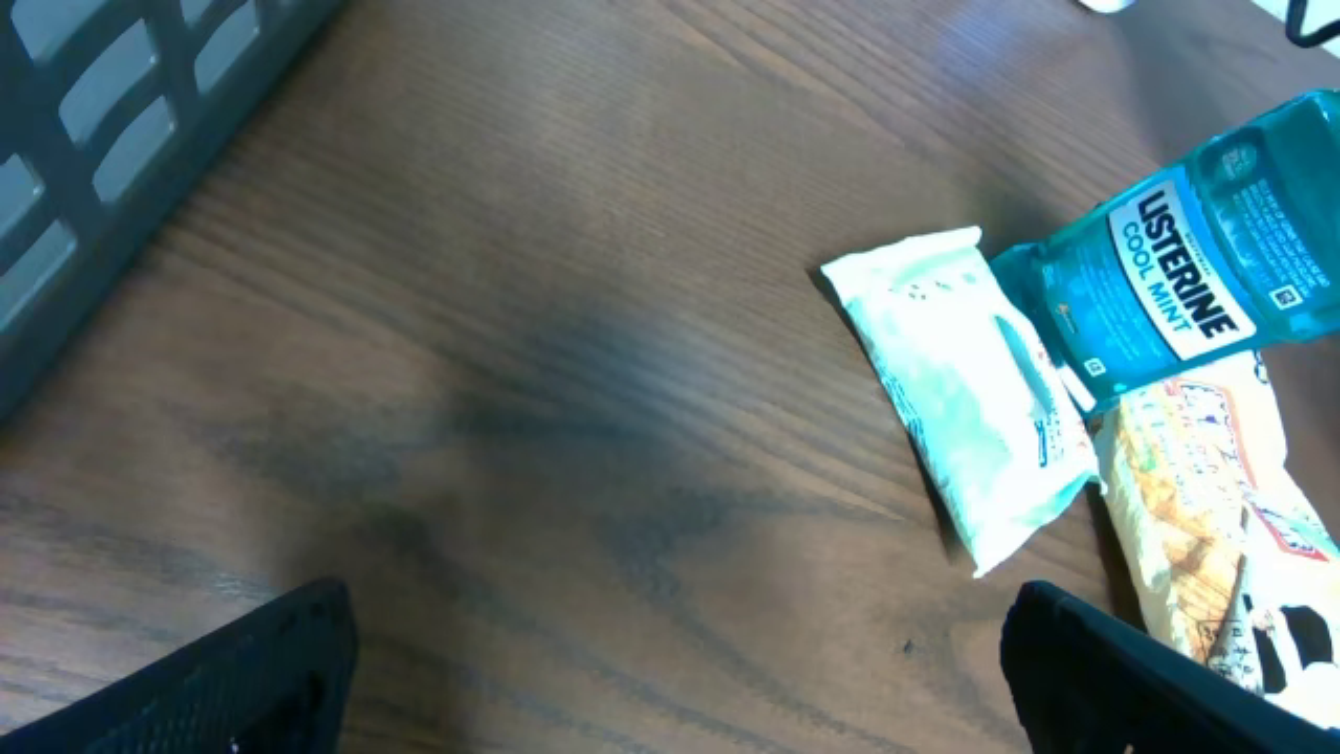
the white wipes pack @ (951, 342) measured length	11.5 cm
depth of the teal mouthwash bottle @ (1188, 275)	22.2 cm
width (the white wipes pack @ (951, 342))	5.7 cm
